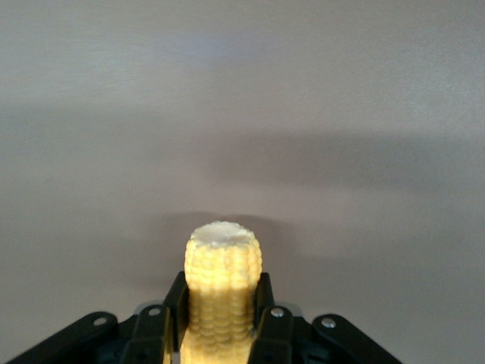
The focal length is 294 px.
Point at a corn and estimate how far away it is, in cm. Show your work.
Position in the image: (224, 265)
Edge pixels: (189, 292), (254, 294)
Size in pixels = sqrt((254 - 189)**2 + (294 - 292)**2) = 65 px
Real size ~ 3.1 cm
Depth = focal length * real size / size in pixels = 294 * 3.1 / 65 = 14.0 cm
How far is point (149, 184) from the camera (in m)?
0.166
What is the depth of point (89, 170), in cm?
16.5
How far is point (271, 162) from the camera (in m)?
0.161
